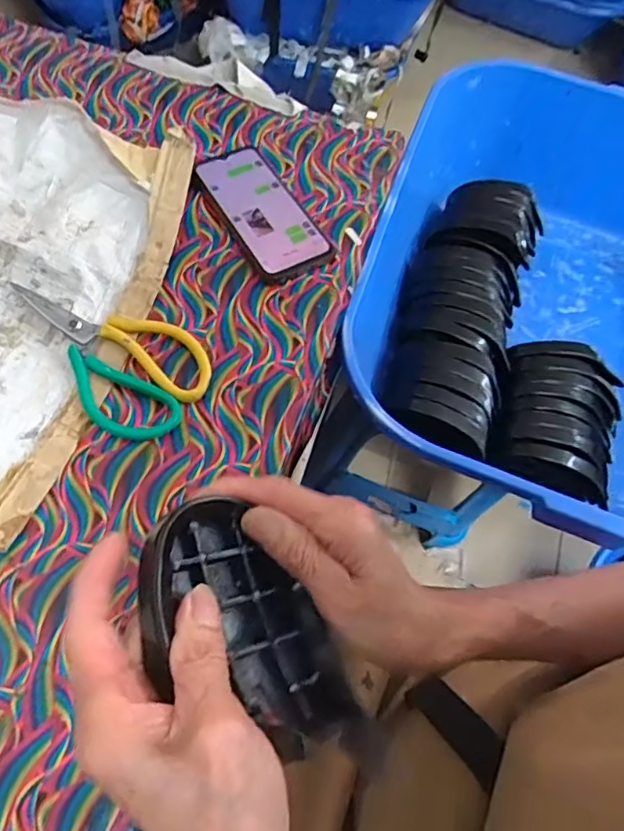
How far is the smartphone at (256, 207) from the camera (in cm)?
54.6
